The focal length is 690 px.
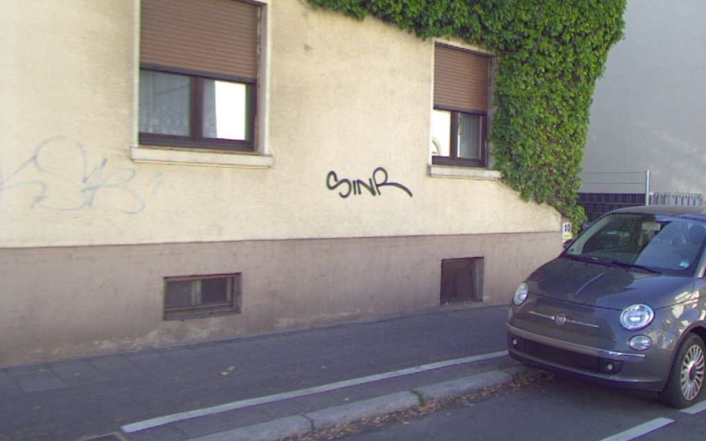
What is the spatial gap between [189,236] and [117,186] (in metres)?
0.81

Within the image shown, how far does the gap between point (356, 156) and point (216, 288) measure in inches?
83.8

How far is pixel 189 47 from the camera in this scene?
692 cm

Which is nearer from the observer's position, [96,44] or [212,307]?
[96,44]

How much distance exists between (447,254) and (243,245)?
292 centimetres

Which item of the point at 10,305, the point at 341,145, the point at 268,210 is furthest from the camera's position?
the point at 341,145

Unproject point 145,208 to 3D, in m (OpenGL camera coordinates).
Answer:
(-1.90, 0.11, -6.60)

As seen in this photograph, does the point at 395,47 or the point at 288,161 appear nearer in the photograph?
the point at 288,161

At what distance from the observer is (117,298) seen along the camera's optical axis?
6446 millimetres

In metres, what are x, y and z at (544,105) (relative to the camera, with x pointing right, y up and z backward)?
(2.69, 1.56, -9.51)

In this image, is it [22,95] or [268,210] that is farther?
[268,210]

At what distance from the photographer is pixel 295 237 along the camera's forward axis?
7535 mm

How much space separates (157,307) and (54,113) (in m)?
1.89

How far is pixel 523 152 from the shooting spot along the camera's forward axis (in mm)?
9432

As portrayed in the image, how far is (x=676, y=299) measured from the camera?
5099mm

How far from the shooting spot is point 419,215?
339 inches

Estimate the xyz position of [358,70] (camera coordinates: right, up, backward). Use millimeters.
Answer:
(67, 1653, -7930)

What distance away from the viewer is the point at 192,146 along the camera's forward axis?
6946mm

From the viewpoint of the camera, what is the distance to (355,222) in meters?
8.04

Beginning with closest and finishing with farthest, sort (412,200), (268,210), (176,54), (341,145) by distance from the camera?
(176,54) → (268,210) → (341,145) → (412,200)

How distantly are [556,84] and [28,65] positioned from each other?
6596 mm

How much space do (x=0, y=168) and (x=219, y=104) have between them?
2200 mm

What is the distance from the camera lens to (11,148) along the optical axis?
5.91 meters
